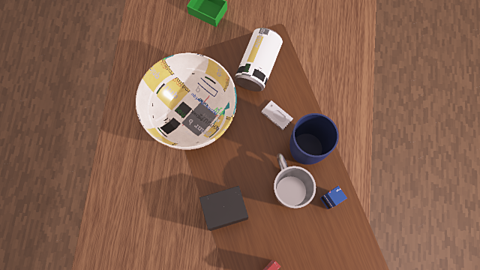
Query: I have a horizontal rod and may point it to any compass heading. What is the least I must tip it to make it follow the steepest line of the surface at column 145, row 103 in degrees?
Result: 65
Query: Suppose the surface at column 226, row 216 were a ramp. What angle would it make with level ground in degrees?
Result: 0
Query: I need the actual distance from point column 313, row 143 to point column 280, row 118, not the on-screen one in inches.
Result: 3.4
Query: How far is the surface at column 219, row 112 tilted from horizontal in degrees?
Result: 40
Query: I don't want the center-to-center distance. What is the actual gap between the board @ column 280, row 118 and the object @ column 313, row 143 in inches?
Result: 1.1
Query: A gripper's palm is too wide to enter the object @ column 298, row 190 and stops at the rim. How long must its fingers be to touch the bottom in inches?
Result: 2.4
